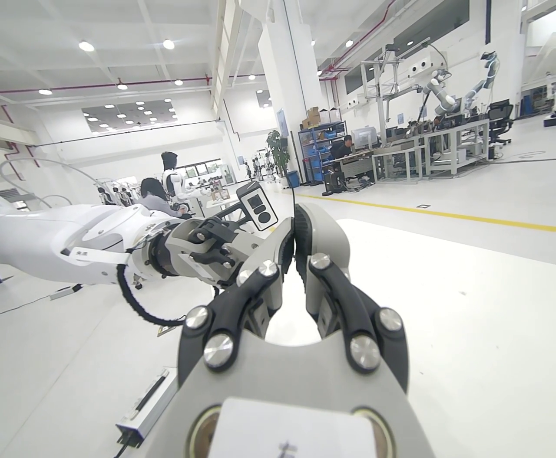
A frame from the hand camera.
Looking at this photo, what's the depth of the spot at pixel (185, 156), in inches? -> It's 251.1 in away.
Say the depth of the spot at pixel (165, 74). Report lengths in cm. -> Its depth is about 549.9 cm.
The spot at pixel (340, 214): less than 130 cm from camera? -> No.
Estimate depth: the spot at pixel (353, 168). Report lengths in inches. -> I'd say 152.1 in.
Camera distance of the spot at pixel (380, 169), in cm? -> 394.9 cm.
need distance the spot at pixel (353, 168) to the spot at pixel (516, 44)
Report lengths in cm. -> Roughly 430.4 cm in a straight line.
